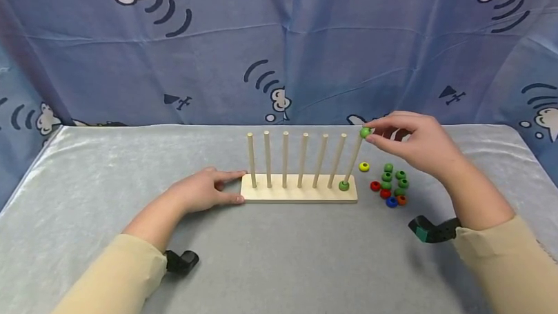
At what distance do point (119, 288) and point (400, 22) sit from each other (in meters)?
0.578

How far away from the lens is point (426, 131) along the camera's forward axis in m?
0.411

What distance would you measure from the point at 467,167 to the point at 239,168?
14.78 inches

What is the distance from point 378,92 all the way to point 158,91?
1.429ft

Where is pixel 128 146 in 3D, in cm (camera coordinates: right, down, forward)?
(-30.6, -2.5, 68.6)

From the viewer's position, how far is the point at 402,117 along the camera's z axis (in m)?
0.431

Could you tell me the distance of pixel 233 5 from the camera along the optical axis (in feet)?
1.733

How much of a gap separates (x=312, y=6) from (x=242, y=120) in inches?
12.35

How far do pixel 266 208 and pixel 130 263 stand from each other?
25.0 cm

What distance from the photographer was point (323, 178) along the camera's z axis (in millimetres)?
606

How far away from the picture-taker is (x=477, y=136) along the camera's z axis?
0.707 metres

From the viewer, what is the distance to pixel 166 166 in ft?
2.149

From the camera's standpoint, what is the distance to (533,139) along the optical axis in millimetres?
702

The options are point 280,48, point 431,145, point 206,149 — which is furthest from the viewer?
point 206,149

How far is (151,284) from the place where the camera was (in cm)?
43.9

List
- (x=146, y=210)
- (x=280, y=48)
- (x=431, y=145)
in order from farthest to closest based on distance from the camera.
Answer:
(x=280, y=48) > (x=146, y=210) > (x=431, y=145)

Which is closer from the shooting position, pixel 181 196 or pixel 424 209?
pixel 181 196

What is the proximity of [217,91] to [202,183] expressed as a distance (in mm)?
224

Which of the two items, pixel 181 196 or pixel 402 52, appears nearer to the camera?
pixel 181 196

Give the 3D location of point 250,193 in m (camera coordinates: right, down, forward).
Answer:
(-0.051, 0.071, 0.600)

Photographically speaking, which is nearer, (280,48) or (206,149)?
(280,48)

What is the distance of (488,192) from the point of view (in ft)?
1.249

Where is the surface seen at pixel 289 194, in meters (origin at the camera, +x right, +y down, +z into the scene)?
(0.019, 0.073, 0.600)
